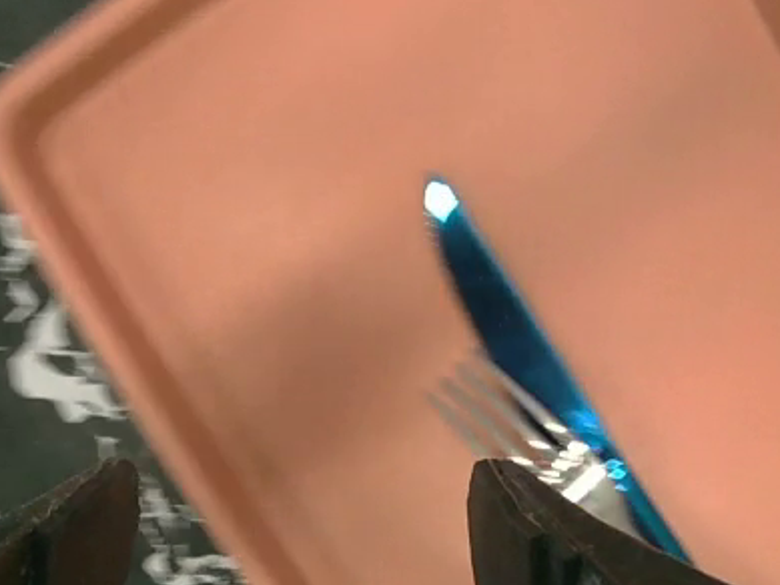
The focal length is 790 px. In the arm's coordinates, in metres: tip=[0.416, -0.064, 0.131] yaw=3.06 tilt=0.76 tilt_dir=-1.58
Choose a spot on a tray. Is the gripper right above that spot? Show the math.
Tray: pixel (644, 81)
Spot straight below the gripper: (331, 397)
Gap right in the image: about 0.094 m
Gap up in the image: about 0.098 m
Image right, in the arm's axes = (cos(yaw), sin(yaw)) = (cos(3.06), sin(3.06)) = (-0.997, 0.082)
Image up, in the arm's axes = (-sin(yaw), cos(yaw)) = (-0.082, -0.997)
Move = gap right * image right + gap up * image up = 0.094 * (-0.997, 0.082) + 0.098 * (-0.082, -0.997) = (-0.102, -0.090) m
Goal = tip + move = (0.416, -0.064) + (-0.102, -0.090) = (0.314, -0.154) m
Length of the move = sqrt((-0.102)^2 + (-0.090)^2) = 0.136 m
Lined up (within 0.02 m)? 0.136 >= 0.02, so no
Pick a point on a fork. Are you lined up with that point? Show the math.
Fork: pixel (484, 405)
Spot straight below the gripper: (331, 397)
Gap right in the image: about 0.049 m
Gap up in the image: about -0.001 m
Image right, in the arm's axes = (cos(yaw), sin(yaw)) = (cos(3.06), sin(3.06)) = (-0.997, 0.082)
Image up, in the arm's axes = (-sin(yaw), cos(yaw)) = (-0.082, -0.997)
Move = gap right * image right + gap up * image up = 0.049 * (-0.997, 0.082) + (-0.001) * (-0.082, -0.997) = (-0.049, 0.005) m
Goal = tip + move = (0.416, -0.064) + (-0.049, 0.005) = (0.367, -0.059) m
Length of the move = sqrt((-0.049)^2 + 0.005^2) = 0.049 m
Lined up (within 0.02 m)? 0.049 >= 0.02, so no
